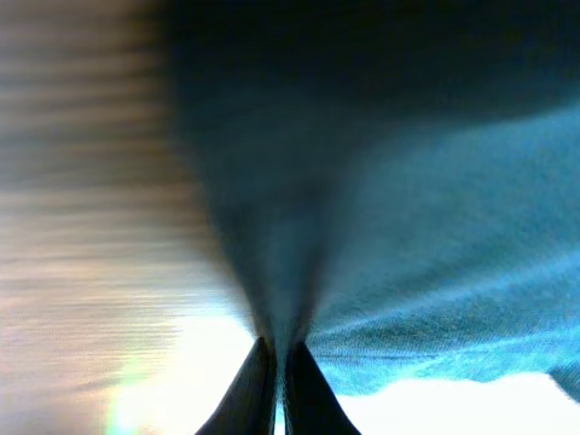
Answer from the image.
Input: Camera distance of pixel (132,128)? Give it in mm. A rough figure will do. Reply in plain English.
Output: Maybe 42 mm.
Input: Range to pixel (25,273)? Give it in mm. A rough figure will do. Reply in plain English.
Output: Depth: 63 mm.
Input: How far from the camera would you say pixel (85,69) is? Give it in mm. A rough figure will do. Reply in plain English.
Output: Estimated at 36 mm.
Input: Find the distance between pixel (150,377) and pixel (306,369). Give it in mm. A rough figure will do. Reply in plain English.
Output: It comes to 61 mm.
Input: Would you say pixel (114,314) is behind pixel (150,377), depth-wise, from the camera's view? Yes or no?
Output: no
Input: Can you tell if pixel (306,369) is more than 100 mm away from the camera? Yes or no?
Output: no
